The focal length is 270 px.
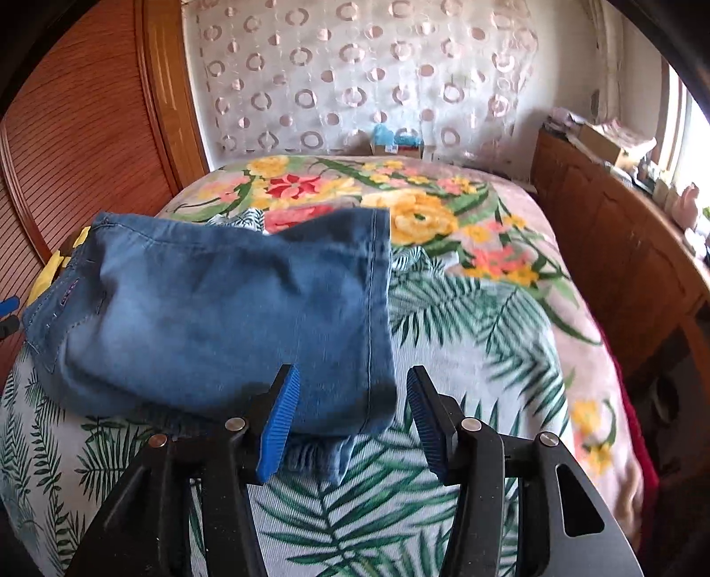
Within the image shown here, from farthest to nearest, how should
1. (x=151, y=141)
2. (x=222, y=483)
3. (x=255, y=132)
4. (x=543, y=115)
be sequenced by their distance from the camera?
(x=255, y=132) > (x=543, y=115) > (x=151, y=141) > (x=222, y=483)

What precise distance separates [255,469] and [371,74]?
1956 mm

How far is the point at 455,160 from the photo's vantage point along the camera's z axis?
5.117 ft

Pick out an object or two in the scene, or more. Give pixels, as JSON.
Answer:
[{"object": "palm-print sheet", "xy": [467, 347]}]

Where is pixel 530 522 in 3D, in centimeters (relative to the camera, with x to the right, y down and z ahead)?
(4.7, 5.5, 4.7)

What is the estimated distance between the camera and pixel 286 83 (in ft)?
4.504

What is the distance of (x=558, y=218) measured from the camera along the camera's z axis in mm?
1184

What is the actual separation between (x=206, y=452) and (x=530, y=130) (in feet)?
6.843

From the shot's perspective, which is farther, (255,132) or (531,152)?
(255,132)

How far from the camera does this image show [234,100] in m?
1.468

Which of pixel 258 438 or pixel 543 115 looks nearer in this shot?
pixel 258 438

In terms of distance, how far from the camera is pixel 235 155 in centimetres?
182.0

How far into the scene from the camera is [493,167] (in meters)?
1.521

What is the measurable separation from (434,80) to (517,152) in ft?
2.331

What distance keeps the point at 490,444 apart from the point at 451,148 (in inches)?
75.70

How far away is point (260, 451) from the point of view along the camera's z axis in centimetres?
6.7

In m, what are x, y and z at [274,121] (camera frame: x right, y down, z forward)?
(-0.514, -1.335, 1.591)

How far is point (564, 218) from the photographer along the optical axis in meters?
1.125
